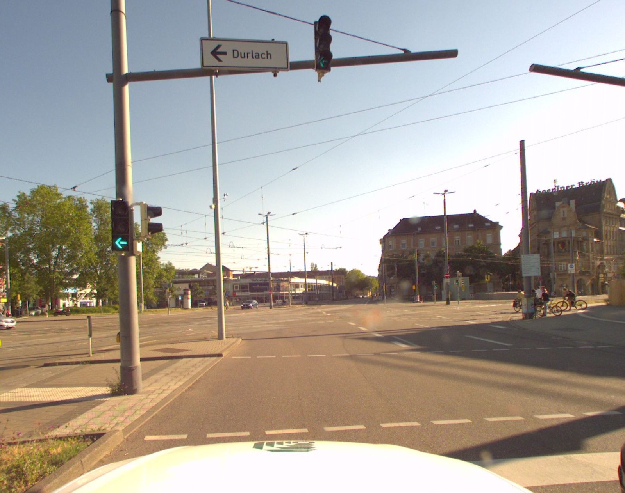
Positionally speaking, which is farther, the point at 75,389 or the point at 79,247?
the point at 79,247

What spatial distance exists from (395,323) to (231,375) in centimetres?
1495

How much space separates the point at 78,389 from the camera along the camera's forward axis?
6.25 metres

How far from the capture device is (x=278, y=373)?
25.0ft

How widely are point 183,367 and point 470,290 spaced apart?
233ft

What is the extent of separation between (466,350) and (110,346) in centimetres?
1196

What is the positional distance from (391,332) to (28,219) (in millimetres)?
59997

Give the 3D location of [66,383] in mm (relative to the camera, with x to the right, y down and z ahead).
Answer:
(-4884, 2650, 6836)

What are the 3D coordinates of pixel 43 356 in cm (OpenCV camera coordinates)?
(-828, 329, 1064)

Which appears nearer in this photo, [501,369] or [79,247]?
[501,369]

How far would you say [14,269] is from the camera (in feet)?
159

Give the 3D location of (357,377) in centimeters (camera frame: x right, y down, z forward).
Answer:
(87, 253, 723)

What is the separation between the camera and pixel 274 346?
12.1 m

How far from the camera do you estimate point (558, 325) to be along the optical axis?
18.4m

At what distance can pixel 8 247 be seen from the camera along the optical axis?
50840 millimetres

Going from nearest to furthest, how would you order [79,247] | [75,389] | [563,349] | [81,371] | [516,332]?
[75,389] → [81,371] → [563,349] → [516,332] → [79,247]

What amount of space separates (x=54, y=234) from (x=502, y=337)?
187ft

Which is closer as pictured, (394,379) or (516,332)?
(394,379)

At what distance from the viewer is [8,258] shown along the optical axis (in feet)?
167

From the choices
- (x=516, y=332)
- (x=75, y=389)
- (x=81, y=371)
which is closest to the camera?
(x=75, y=389)

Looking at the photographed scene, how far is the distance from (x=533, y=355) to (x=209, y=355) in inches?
334

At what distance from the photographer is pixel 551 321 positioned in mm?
20622

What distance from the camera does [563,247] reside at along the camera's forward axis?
85.1 m
